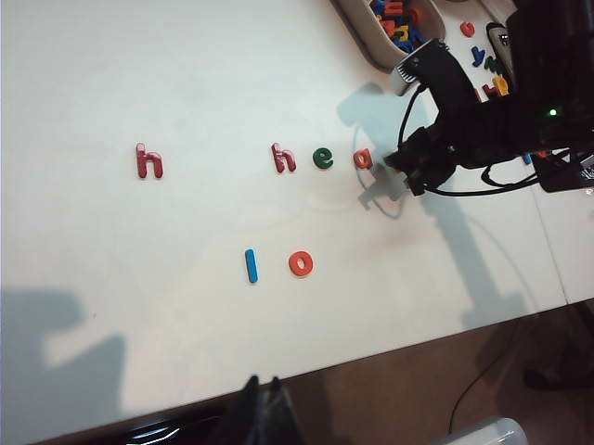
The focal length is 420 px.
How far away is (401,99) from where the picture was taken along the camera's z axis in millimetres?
544

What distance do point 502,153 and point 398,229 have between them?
14.5 centimetres

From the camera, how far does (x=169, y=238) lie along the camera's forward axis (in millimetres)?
376

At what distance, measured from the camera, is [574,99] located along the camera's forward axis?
311 mm

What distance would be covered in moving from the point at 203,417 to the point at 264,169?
23.7 centimetres

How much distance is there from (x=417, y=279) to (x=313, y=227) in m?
0.137

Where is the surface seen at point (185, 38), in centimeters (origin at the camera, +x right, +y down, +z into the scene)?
(-12.4, -19.2, 43.8)

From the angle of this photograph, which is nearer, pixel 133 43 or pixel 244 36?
pixel 133 43

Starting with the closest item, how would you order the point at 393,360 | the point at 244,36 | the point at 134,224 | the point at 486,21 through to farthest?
the point at 134,224
the point at 244,36
the point at 486,21
the point at 393,360

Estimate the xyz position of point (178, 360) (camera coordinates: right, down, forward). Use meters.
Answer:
(-0.105, 0.114, 0.352)

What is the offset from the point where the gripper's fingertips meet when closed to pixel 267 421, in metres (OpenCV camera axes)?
(0.002, 0.001, -0.012)

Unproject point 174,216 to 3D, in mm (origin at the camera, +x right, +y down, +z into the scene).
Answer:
(-118, -7, 383)

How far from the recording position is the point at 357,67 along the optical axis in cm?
52.8

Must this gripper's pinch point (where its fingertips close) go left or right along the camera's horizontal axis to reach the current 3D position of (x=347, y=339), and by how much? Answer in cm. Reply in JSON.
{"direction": "right", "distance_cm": 5.2}

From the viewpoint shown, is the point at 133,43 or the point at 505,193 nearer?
the point at 133,43

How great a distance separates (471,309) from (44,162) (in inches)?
18.17

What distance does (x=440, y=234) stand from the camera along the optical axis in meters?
0.509

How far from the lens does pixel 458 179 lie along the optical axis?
54.8cm

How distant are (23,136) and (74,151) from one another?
0.129ft

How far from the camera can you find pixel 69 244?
0.343m

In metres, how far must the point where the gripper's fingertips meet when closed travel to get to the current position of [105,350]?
0.287

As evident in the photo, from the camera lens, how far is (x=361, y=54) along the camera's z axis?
1.762 ft

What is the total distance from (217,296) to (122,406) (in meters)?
0.111

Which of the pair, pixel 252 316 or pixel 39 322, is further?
pixel 252 316

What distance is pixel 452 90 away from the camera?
15.27 inches

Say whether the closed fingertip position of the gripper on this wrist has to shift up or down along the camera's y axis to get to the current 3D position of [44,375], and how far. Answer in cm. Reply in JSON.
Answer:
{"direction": "down", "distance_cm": 7.5}

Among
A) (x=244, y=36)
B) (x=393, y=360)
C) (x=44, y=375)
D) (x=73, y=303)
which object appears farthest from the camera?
(x=393, y=360)
